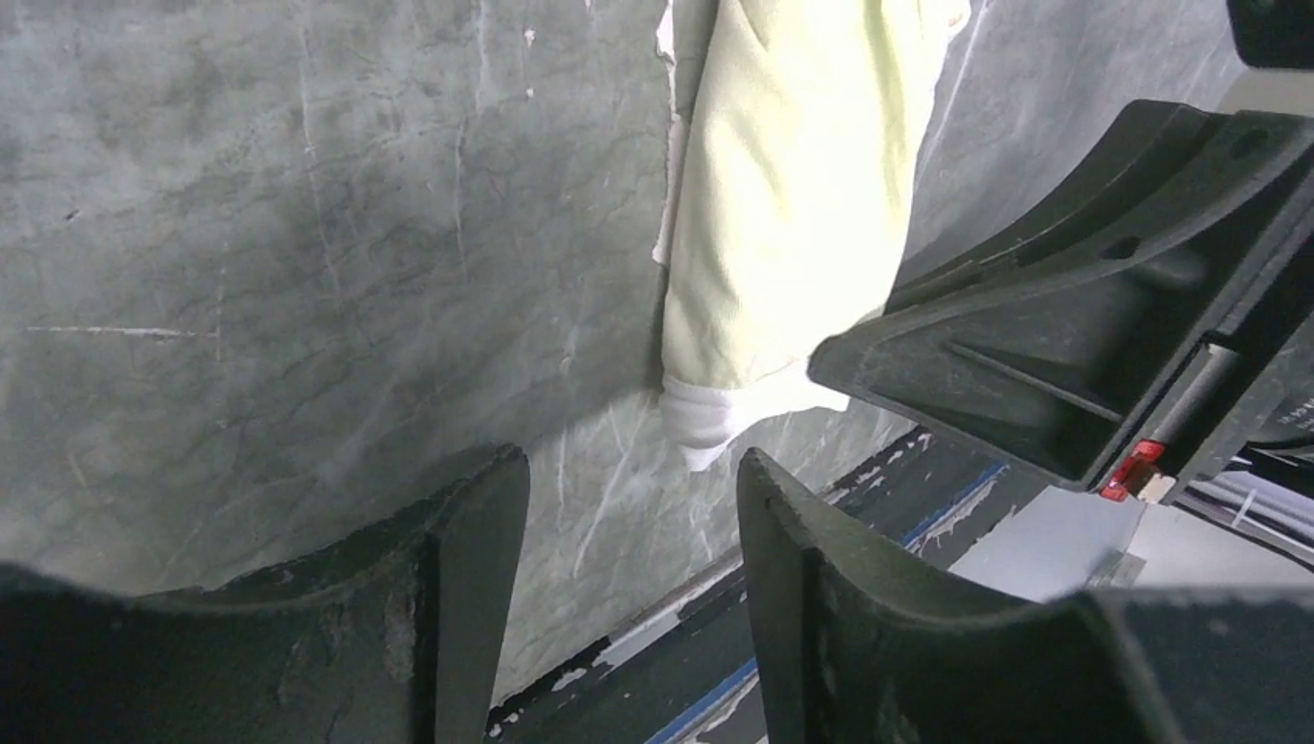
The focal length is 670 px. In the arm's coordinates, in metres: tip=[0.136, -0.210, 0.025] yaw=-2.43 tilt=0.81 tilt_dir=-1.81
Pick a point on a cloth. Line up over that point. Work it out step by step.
Cloth: at (814, 104)
Where the gripper would land: (583, 424)
Gap right in the image ≈ 0.044 m
Gap up in the image ≈ 0.071 m
Image right, in the arm's axes = (cos(yaw), sin(yaw)) = (cos(-2.43), sin(-2.43)) = (-0.757, -0.653)
Image up, in the arm's axes = (-sin(yaw), cos(yaw)) = (0.653, -0.757)
Move = gap right · image right + gap up · image up = 0.044 · (-0.757, -0.653) + 0.071 · (0.653, -0.757) = (0.013, -0.082) m
Goal = tip + move = (0.136, -0.210) + (0.013, -0.082) = (0.149, -0.292) m
Distance to move = √(0.013² + (-0.082)²) = 0.083 m
Already lined up (within 0.02 m)? 0.083 ≥ 0.02, so no
